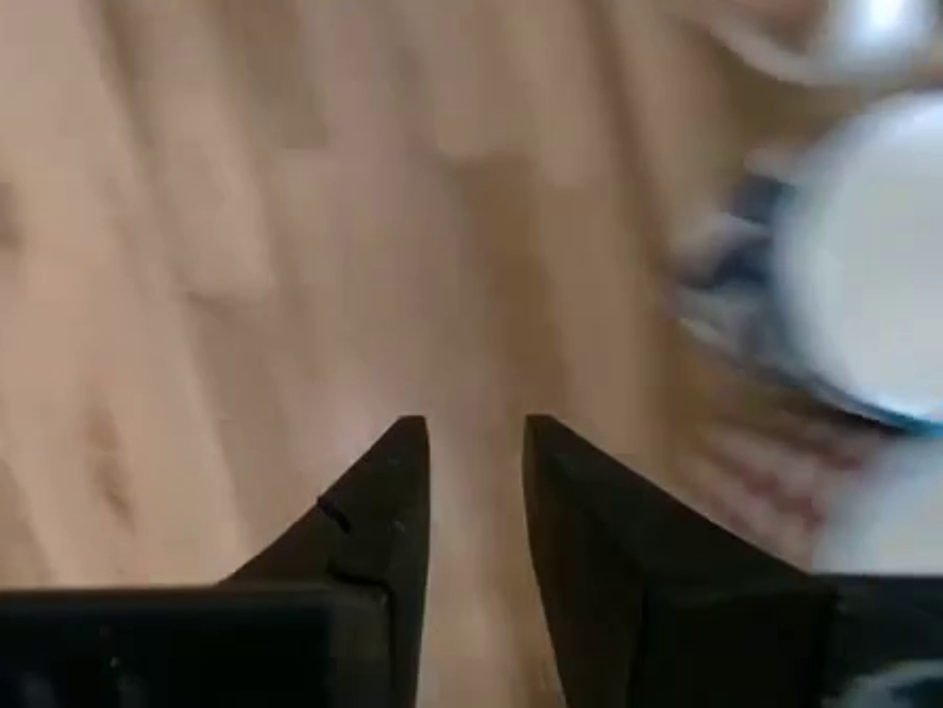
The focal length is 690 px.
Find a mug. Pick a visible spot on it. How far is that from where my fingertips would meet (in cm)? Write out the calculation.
Where the fingertips would meet: at (484, 448), depth ≈ 10.9 cm
Mug: at (882, 276), depth ≈ 16.8 cm
Ahead = object depth - fingertip depth = 16.8 - 10.9 = 5.9 cm
Right of the fingertips ≈ 10.4 cm
Down from the fingertips ≈ -3.2 cm
Total distance = √(ahead² + right² + down²) = √(5.9² + 10.4² + (-3.2)²) = 12.4 cm
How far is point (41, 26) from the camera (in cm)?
29.2
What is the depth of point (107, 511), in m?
0.31
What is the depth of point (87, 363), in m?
0.31
